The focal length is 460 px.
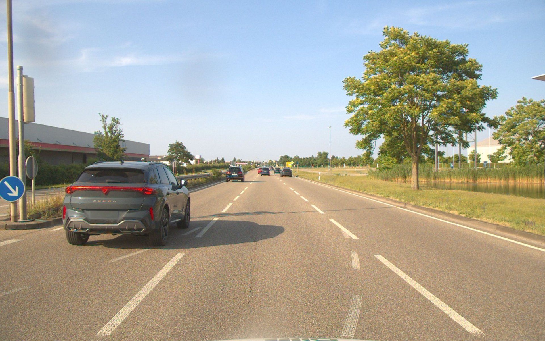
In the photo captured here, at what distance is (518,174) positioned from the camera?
58.2 metres

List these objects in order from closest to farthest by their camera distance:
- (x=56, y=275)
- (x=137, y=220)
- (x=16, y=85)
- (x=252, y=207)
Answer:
(x=56, y=275) < (x=137, y=220) < (x=16, y=85) < (x=252, y=207)

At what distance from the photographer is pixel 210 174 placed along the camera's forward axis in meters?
49.9

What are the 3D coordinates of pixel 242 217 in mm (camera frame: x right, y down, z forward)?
(-1095, 1487, 14467)

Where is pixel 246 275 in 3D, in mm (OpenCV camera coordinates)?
(-438, 1481, 6608)

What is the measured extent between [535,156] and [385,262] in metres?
68.5

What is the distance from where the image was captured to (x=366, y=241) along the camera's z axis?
9896 mm

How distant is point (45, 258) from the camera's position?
7.08 metres

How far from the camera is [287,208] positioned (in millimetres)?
18078

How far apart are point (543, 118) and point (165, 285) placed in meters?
69.2

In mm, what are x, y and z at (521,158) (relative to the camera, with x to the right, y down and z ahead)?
(33481, -1243, 62871)

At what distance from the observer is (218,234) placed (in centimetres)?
1057

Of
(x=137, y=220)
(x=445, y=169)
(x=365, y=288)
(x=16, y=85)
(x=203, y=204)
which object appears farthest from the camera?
(x=445, y=169)

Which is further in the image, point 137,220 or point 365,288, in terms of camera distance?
point 137,220

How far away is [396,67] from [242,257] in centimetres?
2839

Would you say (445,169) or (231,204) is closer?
(231,204)

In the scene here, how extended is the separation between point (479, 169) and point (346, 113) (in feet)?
106

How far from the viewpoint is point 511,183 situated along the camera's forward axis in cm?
5867

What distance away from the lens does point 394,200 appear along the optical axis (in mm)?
21833

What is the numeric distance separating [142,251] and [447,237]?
6868 mm

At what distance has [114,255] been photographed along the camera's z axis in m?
7.94

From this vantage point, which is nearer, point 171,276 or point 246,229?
point 171,276

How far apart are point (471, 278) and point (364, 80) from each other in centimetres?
3119
